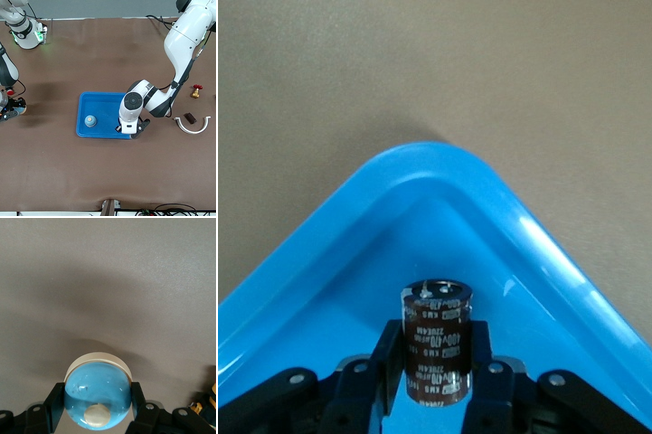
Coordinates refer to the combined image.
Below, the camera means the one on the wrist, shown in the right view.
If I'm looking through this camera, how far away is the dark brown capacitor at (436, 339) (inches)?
5 in
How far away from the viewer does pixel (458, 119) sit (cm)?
16 cm
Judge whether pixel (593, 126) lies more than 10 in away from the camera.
no
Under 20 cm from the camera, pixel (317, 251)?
yes
